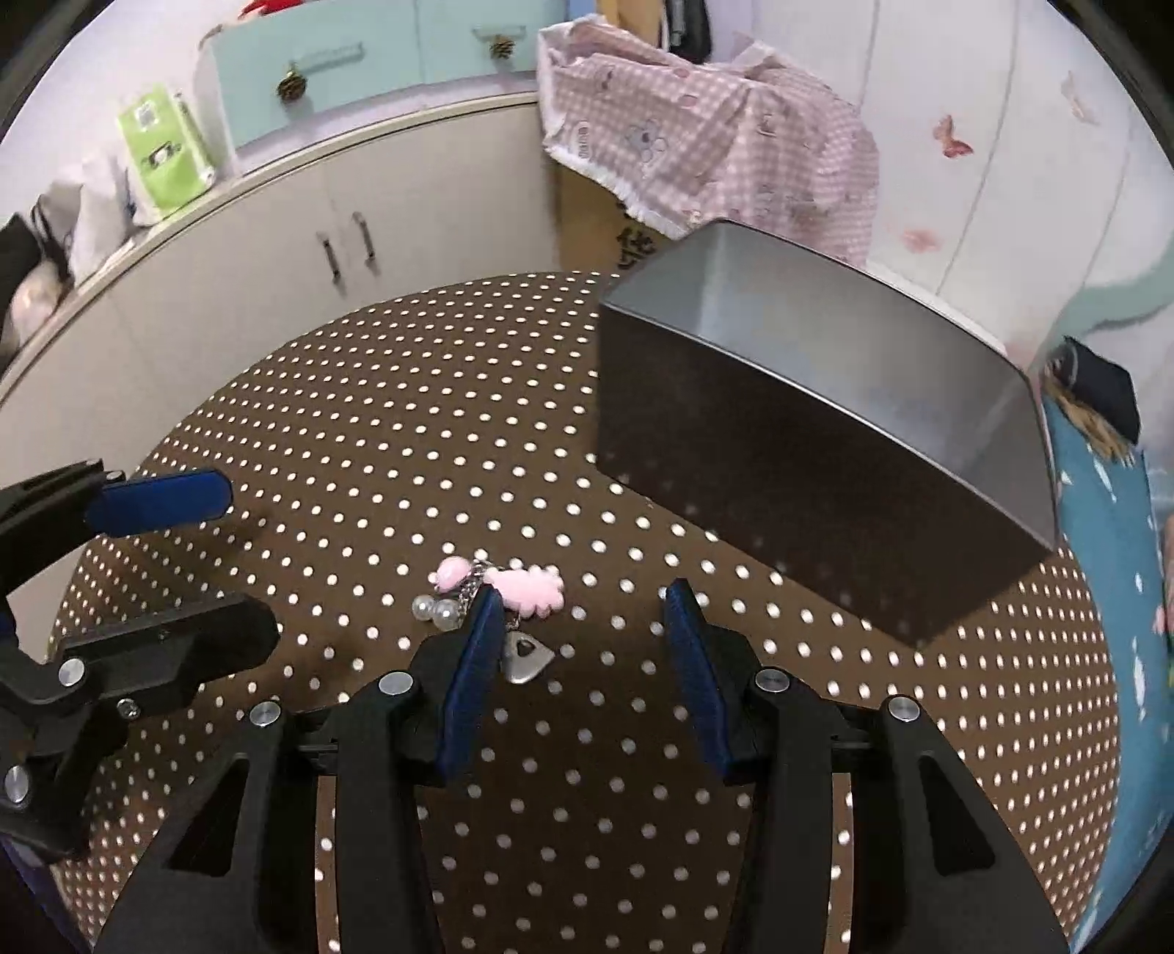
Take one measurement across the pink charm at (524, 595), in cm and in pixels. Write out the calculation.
Real size: about 1.4 cm
Edge pixels: (523, 569), (525, 617)
Size in pixels = sqrt((525 - 523)^2 + (617 - 569)^2) = 48 px
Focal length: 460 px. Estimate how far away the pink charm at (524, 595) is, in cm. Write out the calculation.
Distance from the camera = focal length * real size / size in pixels = 460 * 1.4 / 48 = 13.4 cm
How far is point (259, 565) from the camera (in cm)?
13.9
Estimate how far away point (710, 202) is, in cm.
56.8
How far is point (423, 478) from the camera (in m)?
0.16
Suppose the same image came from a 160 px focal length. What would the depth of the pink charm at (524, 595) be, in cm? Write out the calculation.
Distance from the camera = focal length * real size / size in pixels = 160 * 1.4 / 48 = 4.7 cm
